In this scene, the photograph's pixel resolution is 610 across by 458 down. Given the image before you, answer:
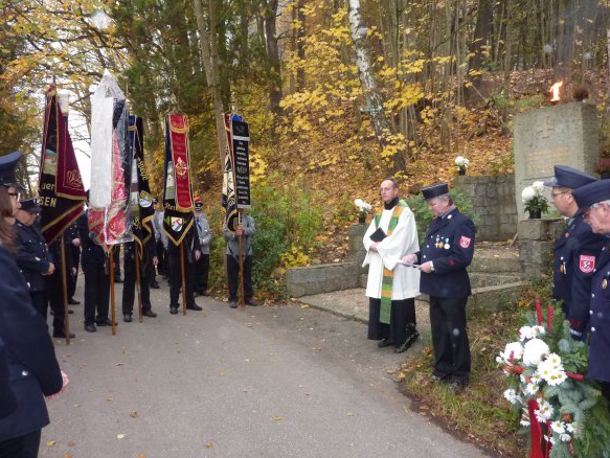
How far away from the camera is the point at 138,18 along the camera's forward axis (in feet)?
46.8

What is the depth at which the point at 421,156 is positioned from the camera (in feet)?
47.0

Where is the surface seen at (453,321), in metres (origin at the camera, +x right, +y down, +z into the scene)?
(1.44, 0.90, 5.09)

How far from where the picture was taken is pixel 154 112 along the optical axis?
49.3 feet

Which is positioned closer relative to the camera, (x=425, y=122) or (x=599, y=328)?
(x=599, y=328)

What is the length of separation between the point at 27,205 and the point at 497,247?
7894 millimetres

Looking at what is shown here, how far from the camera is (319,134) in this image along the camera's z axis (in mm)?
18337

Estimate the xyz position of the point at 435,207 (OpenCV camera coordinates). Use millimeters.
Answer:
(1302, -214, 5214)

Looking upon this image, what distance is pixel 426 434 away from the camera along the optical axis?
4339 millimetres

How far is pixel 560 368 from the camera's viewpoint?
3.27 metres

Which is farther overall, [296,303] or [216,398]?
[296,303]

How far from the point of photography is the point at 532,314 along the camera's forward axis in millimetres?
3868

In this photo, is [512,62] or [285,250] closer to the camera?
[285,250]

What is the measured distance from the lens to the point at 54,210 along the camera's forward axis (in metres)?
7.36

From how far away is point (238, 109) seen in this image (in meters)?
16.4

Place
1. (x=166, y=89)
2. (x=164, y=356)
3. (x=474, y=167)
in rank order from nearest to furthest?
1. (x=164, y=356)
2. (x=474, y=167)
3. (x=166, y=89)

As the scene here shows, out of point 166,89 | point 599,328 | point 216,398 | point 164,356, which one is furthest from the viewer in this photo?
point 166,89

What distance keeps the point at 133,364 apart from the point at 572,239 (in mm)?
5035

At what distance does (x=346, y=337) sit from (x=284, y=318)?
5.38 feet

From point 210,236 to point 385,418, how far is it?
7032 mm

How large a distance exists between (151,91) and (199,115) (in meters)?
1.69

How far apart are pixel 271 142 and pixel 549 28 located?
1019 centimetres

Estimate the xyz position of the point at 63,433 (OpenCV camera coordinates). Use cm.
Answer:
(-209, 176, 459)
